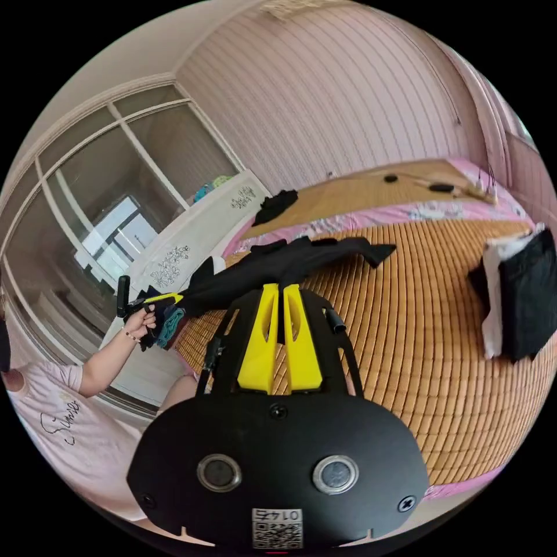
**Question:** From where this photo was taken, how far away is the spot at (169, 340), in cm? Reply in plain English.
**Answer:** The depth of the spot at (169, 340) is 108.1 cm.

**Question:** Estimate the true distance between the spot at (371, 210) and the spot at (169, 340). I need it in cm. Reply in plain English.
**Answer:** The Euclidean distance from the spot at (371, 210) to the spot at (169, 340) measures 180.6 cm.

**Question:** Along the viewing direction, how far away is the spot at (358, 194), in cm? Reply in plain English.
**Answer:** The camera sees the spot at (358, 194) at a depth of 122.9 cm.

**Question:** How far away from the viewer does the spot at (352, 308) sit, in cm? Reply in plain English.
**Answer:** The distance between the lens and the spot at (352, 308) is 59.4 cm.

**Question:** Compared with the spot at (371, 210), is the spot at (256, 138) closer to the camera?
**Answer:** no

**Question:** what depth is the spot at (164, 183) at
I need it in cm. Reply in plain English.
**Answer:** Along the camera's viewing axis, the spot at (164, 183) is 156.6 cm out.

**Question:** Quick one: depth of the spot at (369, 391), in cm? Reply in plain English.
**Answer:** Looking through the camera, the spot at (369, 391) is about 36.6 cm away.

